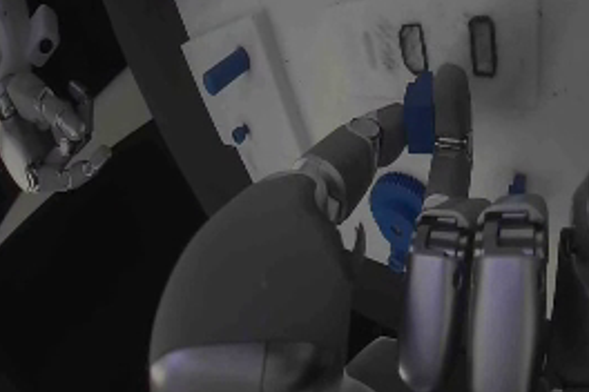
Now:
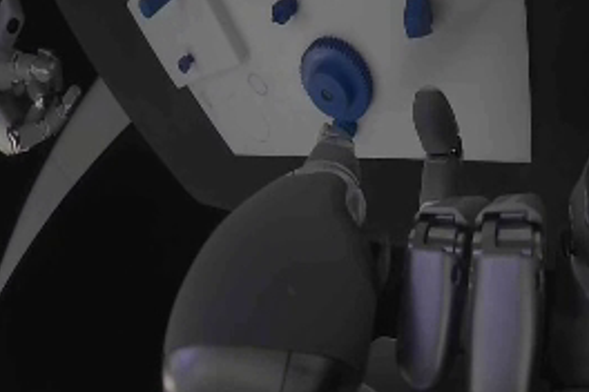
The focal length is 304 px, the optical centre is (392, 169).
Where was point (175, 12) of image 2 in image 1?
[238, 84]
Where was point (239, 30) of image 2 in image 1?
[308, 128]
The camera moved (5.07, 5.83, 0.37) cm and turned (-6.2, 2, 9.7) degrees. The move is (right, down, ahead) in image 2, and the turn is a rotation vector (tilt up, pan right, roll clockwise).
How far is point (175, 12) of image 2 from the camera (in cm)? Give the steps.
Match in image 1: (238, 84)
Lens distortion: too large to triangulate
Depth ≈ 23.3 cm
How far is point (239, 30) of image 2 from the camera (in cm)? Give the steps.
Match in image 1: (308, 128)
Lens distortion: too large to triangulate
Depth ≈ 24.2 cm
